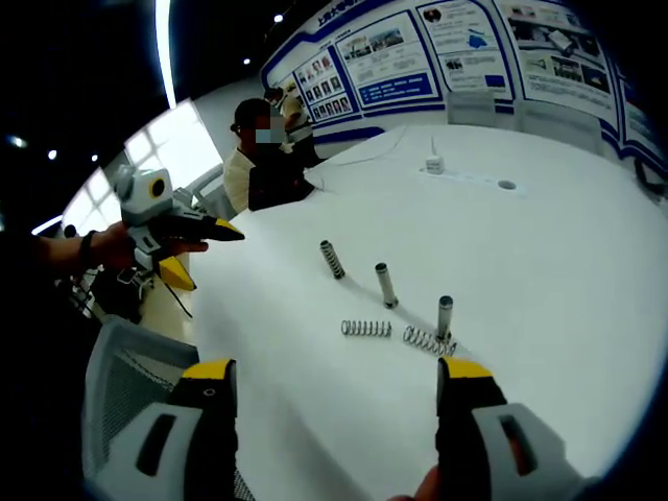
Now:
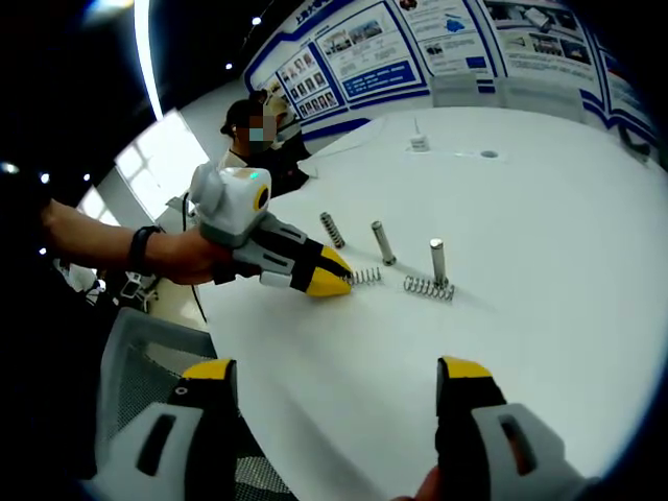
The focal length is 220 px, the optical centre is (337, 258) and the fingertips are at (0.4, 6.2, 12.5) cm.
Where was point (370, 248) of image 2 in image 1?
[370, 285]
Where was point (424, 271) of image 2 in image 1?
[425, 320]
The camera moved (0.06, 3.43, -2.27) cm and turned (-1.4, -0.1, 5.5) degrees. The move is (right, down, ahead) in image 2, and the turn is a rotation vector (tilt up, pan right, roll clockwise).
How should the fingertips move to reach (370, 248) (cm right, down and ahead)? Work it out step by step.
In image 1: (370, 285)
Lens distortion: small
Corrected for the turn = (370, 285) rotated by (1.4, 0.1, -5.5) degrees = (372, 276)
Disparity in y = 276 - 248 = 28 px
Pixels from centre = 276 - 258 = 18 px
Depth = (focal length · move down - pixels from centre · move ahead) / disparity = (220 · 3.43 - 18 · (-2.27)) / 28 = (754.6 - (-40.86)) / 28 = 795.46 / 28 = 28.4 cm
Right of the camera = (x - centre x) · depth / focal length = (370 - 337) · 28.4 / 220 = 4.3 cm
Down from the camera = (y - centre y) · depth / focal length = (248 - 258) · 28.4 / 220 = -1.3 cm
From the fingertips = (right, down, depth) - fingertips = (4.3, -1.3, 28.4) - (0.4, 6.2, 12.5) = (3.9, -7.5, 15.9) cm
Between the fingers? no
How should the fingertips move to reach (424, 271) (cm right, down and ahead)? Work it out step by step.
In image 1: (425, 320)
Lens distortion: too large to triangulate
Depth by eye ≈ 22.6 cm
Right of the camera ≈ 9.4 cm
Down from the camera ≈ 1.5 cm
From the fingertips = (right, down, depth) - fingertips = (9.4, 1.5, 22.6) - (0.4, 6.2, 12.5) = (9.0, -4.7, 10.1) cm
Between the fingers? no
